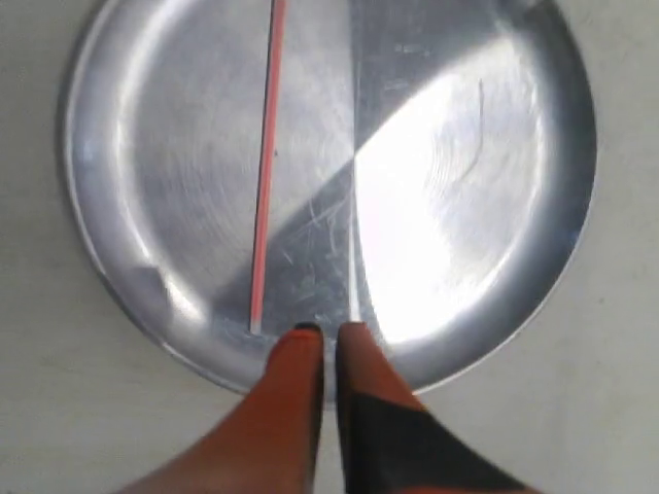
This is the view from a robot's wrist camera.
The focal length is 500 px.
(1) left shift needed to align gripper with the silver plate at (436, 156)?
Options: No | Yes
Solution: No
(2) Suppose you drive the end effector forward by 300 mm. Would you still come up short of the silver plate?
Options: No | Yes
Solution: No
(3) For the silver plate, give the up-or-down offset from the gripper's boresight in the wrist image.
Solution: 17 mm up.
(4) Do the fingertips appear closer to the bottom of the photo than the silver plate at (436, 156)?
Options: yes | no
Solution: yes
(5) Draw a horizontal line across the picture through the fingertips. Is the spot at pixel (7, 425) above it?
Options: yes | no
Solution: no
